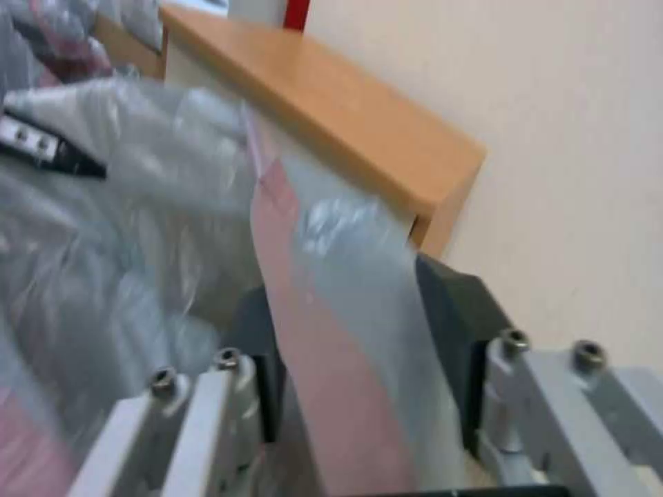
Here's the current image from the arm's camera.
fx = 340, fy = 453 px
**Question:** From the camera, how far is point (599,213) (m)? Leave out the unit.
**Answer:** 0.566

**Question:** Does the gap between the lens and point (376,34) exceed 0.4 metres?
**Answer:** yes

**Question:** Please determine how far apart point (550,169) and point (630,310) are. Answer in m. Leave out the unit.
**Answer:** 0.232

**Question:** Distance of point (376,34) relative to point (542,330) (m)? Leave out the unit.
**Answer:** 0.554

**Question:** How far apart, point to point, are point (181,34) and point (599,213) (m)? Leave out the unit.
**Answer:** 0.681

